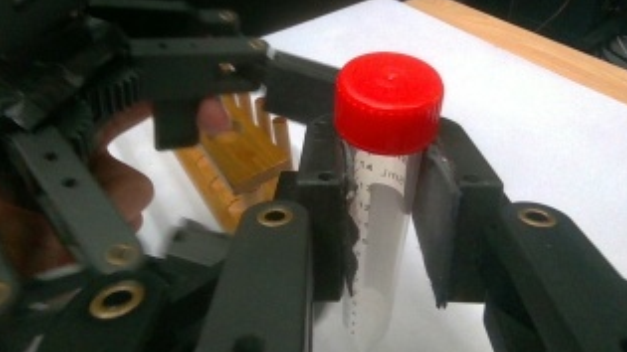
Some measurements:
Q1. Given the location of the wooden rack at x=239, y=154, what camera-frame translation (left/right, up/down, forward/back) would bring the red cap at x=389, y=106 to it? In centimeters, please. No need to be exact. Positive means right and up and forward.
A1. -6, -2, +18

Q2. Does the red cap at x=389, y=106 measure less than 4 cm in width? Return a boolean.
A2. true

